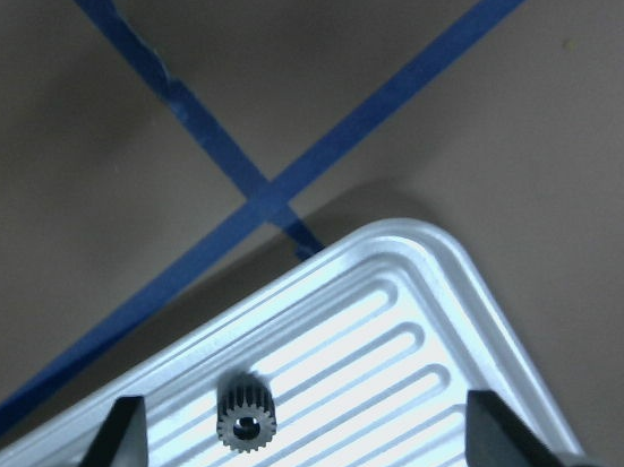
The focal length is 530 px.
[request] Give me the depth of the gear. (in centimeters) Roughly is fine.
[reply] 19
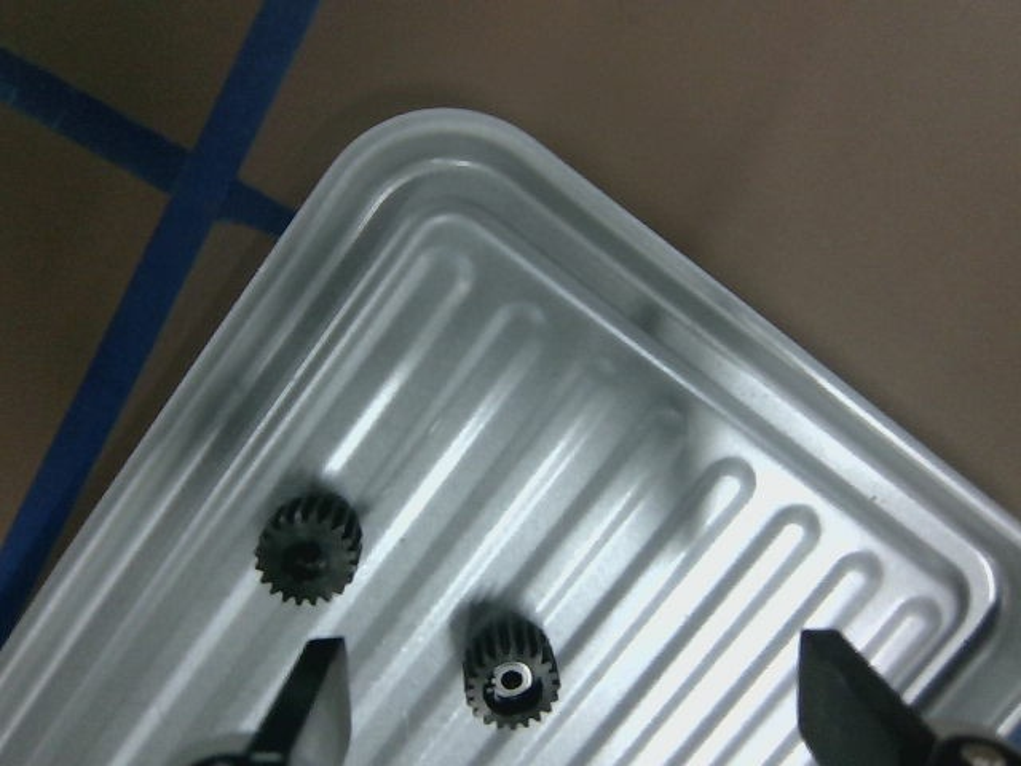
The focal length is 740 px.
[request] Give me the depth of the gear at column 310, row 541. (in centimeters) Roughly is fine.
[reply] 16
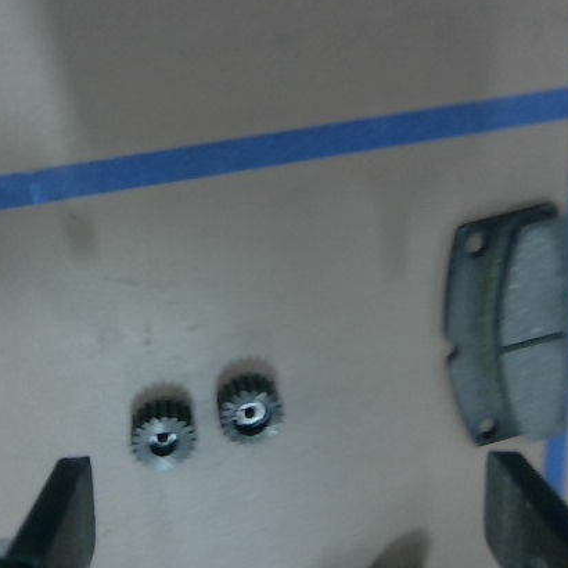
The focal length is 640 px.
[request] Give me the depth of the gear at column 251, row 409. (in centimeters) Roughly is fine.
[reply] 22
